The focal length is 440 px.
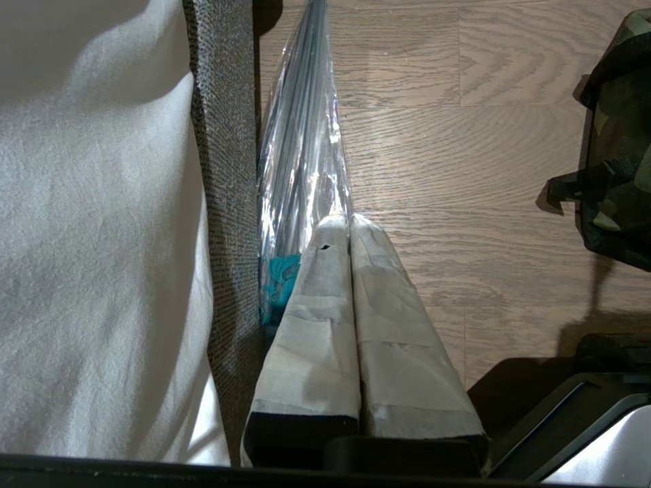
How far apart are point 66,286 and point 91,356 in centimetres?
2.4

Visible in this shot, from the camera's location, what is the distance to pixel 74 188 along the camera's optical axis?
0.133 metres

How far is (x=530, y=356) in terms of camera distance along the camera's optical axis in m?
0.589

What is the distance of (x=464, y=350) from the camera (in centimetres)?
59.0

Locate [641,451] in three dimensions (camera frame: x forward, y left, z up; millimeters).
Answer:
(332, -232, -153)

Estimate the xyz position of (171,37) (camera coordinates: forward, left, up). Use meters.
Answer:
(0.224, 0.080, 0.106)

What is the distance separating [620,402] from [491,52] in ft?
1.471

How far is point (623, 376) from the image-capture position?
372 millimetres

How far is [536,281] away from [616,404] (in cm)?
26.8

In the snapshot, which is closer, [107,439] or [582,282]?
[107,439]

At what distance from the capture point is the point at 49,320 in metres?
0.114

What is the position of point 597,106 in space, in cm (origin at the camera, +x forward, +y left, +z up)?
(56.7, -33.7, 17.2)

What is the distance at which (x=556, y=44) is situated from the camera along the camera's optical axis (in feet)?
1.932

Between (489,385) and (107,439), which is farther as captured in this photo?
(489,385)

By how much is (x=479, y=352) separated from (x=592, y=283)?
17.2 centimetres

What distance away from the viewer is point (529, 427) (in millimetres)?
403

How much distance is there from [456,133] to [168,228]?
1.599 ft

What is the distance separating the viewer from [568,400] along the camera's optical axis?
390 millimetres

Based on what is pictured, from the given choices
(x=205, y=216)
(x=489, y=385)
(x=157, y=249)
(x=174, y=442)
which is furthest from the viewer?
(x=489, y=385)

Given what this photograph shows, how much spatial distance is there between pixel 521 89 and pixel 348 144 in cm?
23.6

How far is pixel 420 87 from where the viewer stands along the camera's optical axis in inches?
23.28

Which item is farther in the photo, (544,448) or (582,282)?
(582,282)

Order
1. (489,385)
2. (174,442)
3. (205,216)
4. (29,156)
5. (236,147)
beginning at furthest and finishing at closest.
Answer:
(489,385) → (236,147) → (205,216) → (174,442) → (29,156)
